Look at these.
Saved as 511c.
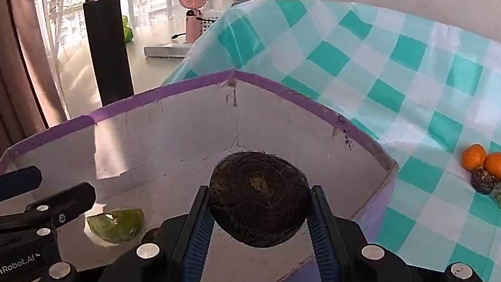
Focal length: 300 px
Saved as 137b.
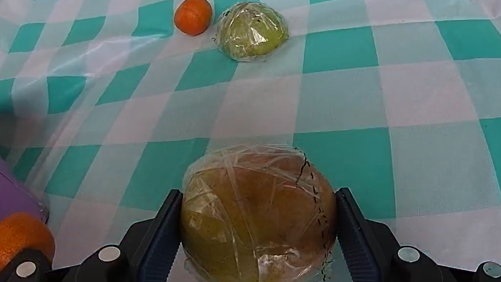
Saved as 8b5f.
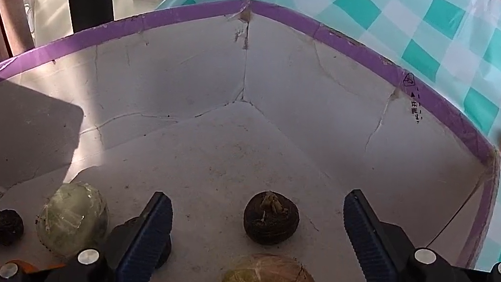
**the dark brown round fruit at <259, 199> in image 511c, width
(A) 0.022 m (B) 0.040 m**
(B)

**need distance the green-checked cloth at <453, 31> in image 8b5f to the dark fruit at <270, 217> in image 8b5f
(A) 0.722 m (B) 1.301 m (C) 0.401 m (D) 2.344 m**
(C)

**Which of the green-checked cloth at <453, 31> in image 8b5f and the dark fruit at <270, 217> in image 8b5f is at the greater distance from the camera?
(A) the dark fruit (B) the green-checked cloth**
(B)

